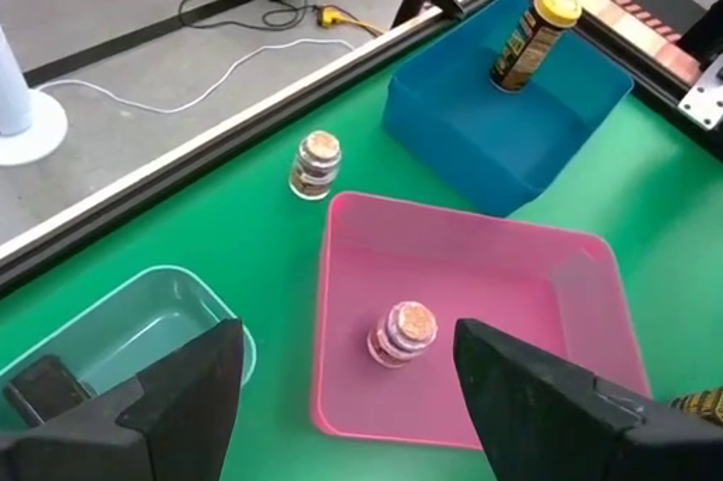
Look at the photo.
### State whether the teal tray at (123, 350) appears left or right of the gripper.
left

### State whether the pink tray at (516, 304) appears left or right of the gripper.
right

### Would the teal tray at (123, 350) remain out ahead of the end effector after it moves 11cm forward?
yes

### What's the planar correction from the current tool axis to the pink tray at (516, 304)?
18.5cm to the right; 13.3cm down

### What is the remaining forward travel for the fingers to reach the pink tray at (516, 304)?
around 29.3cm

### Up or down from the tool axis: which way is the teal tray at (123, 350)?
down

